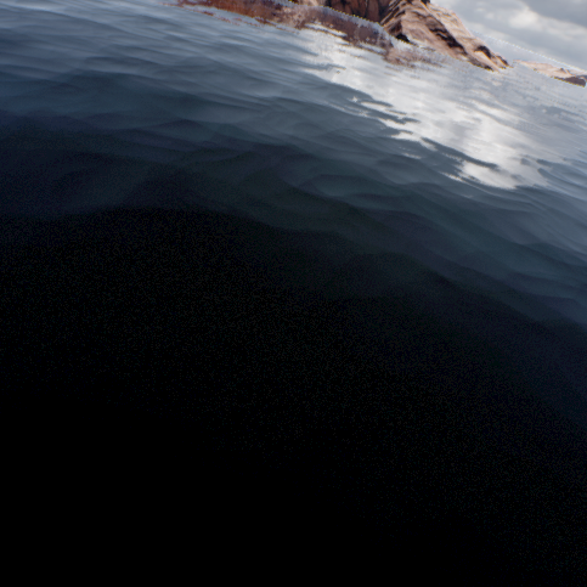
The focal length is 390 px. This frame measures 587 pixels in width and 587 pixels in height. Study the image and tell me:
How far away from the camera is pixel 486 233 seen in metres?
20.8

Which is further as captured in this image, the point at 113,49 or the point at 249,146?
the point at 113,49

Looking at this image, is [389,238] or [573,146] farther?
[573,146]

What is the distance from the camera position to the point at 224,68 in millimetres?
31155

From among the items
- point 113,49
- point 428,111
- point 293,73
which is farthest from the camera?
point 428,111

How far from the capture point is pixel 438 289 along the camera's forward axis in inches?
619

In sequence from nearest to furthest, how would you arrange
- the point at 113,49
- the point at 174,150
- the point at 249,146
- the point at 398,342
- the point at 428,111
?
the point at 398,342, the point at 174,150, the point at 249,146, the point at 113,49, the point at 428,111

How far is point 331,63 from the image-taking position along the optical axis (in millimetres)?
44480

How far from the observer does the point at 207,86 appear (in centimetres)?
2672

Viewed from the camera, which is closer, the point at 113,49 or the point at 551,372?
the point at 551,372

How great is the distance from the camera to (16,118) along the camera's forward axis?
671 inches

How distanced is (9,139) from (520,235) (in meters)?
25.7

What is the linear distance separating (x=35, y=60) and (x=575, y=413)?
31.5 meters

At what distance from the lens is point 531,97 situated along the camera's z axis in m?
73.0

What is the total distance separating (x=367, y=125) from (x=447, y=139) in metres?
8.65

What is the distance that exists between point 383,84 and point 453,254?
34.4 m

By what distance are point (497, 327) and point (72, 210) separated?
1617cm

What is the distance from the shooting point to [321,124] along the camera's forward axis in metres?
27.1

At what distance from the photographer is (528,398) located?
41.4 feet

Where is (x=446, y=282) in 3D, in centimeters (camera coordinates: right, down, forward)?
(653, -52, 1627)

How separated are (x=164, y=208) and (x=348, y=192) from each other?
9.65 m

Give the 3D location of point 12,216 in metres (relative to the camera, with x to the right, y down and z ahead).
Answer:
(-8.96, -2.51, 12.69)

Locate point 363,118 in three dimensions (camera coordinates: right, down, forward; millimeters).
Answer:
(5937, -14729, 31077)
